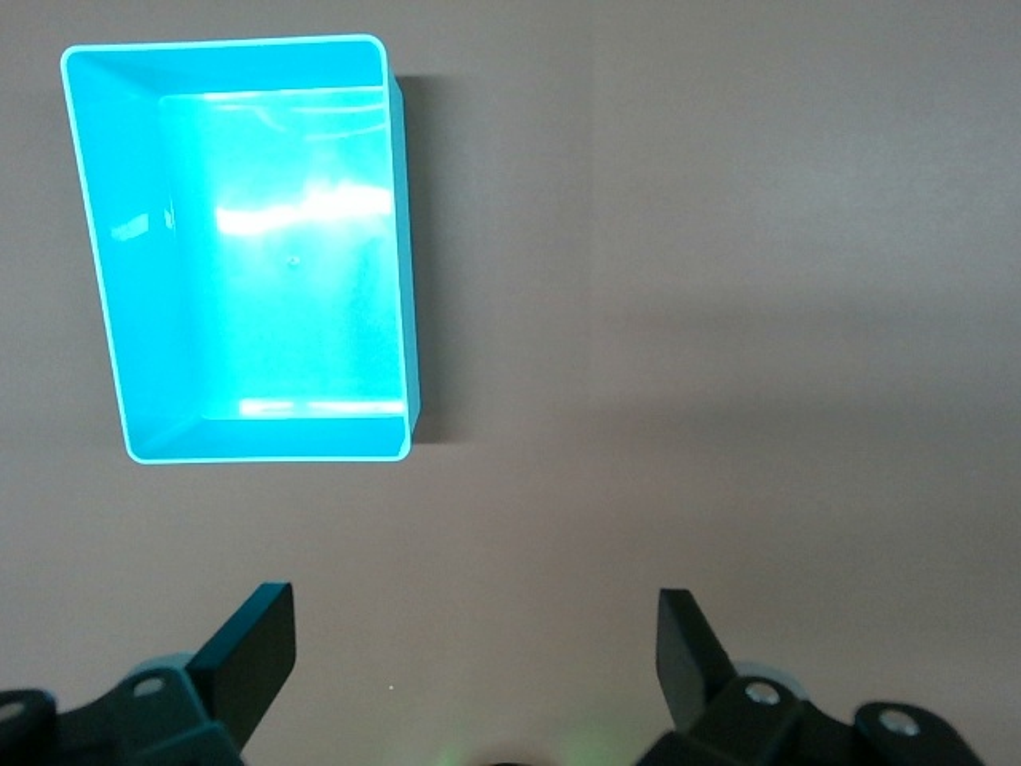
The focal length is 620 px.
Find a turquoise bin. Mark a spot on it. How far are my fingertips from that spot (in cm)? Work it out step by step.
Where the fingertips would meet: at (476, 623), depth ≈ 16.4 cm
Turquoise bin: at (243, 166), depth ≈ 55.6 cm
Forward = object depth - fingertip depth = 55.6 - 16.4 = 39.2 cm
Right of the fingertips ≈ -23.6 cm
Down from the fingertips ≈ -26.4 cm
Total distance = √(forward² + right² + down²) = √(39.2² + (-23.6)² + (-26.4)²) = 52.8 cm
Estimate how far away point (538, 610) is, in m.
0.65
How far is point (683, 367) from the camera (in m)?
0.59
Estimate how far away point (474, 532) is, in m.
0.63
